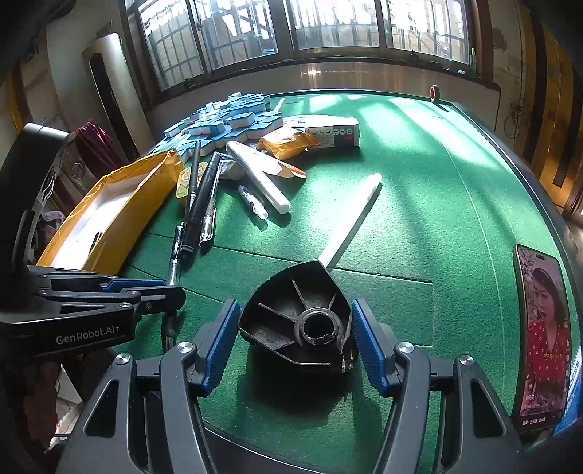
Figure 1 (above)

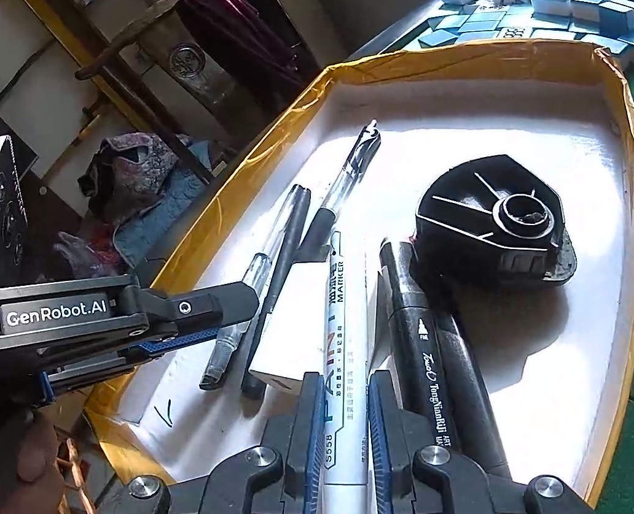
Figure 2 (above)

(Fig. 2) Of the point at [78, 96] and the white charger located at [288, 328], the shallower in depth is the white charger located at [288, 328].
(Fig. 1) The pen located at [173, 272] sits 181 mm from the camera.
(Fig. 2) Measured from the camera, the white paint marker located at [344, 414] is 110 mm away.
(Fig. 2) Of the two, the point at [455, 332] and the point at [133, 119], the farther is the point at [133, 119].
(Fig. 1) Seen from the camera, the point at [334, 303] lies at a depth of 122 mm.
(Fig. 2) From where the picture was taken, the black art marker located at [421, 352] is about 123 mm away.
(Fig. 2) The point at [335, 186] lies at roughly 235 mm from the camera.
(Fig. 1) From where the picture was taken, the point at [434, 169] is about 234 mm away.
